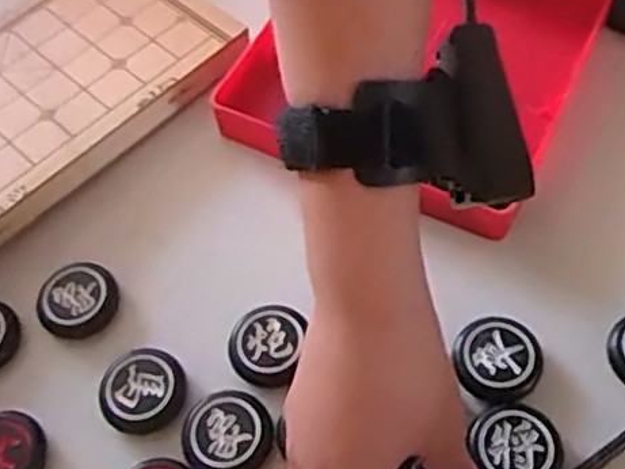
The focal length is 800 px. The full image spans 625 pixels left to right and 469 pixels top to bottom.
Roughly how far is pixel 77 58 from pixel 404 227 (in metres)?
0.32

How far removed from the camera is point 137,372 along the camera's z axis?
418 millimetres

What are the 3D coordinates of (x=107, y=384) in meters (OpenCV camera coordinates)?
(-0.106, 0.078, 0.415)

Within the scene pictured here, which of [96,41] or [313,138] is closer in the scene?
[313,138]

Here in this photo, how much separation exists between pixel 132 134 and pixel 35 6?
4.91 inches

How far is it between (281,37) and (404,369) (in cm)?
12.7

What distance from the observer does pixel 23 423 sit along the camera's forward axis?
0.41 m

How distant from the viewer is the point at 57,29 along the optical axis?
53.2 cm

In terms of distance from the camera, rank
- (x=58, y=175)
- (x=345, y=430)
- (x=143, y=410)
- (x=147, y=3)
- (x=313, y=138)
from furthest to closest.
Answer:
(x=147, y=3) > (x=58, y=175) > (x=143, y=410) > (x=345, y=430) > (x=313, y=138)

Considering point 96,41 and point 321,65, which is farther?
point 96,41

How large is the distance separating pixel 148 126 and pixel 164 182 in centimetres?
3.7

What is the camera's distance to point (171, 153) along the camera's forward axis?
1.687ft

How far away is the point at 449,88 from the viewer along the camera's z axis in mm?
299

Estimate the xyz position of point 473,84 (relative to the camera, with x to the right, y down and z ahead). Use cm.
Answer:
(6.2, -5.8, 30.6)

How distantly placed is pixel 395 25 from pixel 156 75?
0.27 meters

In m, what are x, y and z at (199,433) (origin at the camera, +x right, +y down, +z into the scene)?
(-0.056, 0.099, 0.401)

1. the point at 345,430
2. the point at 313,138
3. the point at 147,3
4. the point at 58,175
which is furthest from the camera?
the point at 147,3

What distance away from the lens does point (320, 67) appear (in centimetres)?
27.2

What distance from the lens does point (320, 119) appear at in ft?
0.88

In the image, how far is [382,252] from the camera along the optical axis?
0.925 ft

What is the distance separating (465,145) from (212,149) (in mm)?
244

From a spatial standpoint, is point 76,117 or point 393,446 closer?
point 393,446

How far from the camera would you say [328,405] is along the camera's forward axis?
0.30 meters
